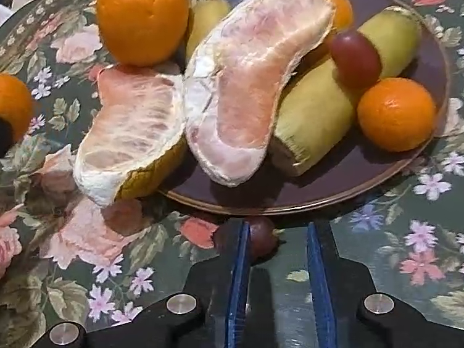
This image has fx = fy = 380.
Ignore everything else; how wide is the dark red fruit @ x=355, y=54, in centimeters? Looks like 1.9 centimeters.
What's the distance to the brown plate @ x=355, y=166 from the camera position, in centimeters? Its depth is about 16.5 centimeters.
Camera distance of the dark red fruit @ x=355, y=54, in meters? The camera is 0.152 meters from the dark red fruit @ x=355, y=54.
